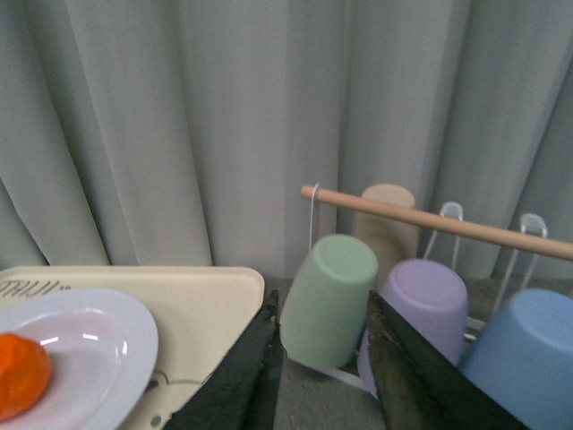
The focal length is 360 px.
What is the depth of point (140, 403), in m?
0.342
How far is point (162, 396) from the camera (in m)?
0.348
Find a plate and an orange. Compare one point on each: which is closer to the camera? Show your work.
Plate: at (96, 333), depth ≈ 41.0 cm
Orange: at (24, 360), depth ≈ 32.2 cm
Compare the depths: 32.2 < 41.0
Answer: orange
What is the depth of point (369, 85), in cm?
38.7
